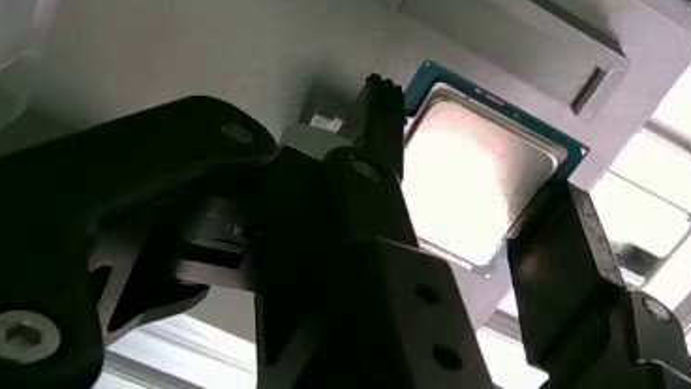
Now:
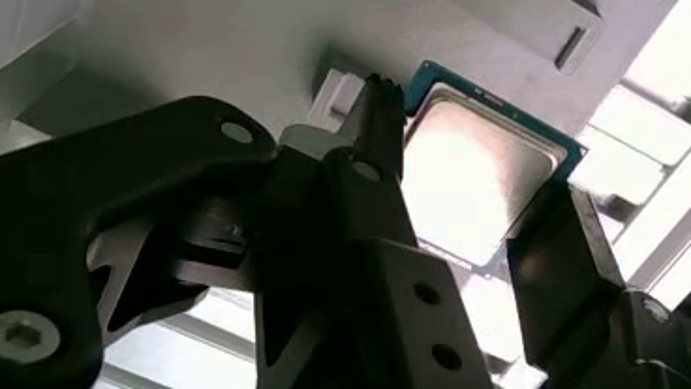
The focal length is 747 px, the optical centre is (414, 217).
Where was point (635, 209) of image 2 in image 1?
[657, 262]
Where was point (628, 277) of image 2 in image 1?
hidden
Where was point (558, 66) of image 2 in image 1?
[575, 111]
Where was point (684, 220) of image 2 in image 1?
out of view
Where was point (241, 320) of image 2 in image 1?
[221, 375]
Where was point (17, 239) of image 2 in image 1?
on the gripper
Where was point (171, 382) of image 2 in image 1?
out of view
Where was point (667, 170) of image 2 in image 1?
out of view
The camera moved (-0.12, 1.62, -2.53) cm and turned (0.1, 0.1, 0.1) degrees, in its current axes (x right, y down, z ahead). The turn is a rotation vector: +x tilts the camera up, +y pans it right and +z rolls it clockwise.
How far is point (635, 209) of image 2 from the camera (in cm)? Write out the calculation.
In image 1: (657, 262)
Lens distortion: small
With the camera's turn undone = (657, 262) rotated by (-0.1, -0.1, -0.1) degrees = (656, 263)
Parallax in y = 263 - 209 = 54 px
Pixels from centre = 263 - 217 = 46 px
Depth = (focal length × move down - pixels from centre × move ahead) / parallax = (747 × 1.62 - 46 × (-2.53)) / 54 = (1210.14 - (-116.38)) / 54 = 1326.52 / 54 = 24.6 cm
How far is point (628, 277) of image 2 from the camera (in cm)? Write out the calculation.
In image 1: hidden, so can't triangulate
Estimated depth ≈ 26.3 cm
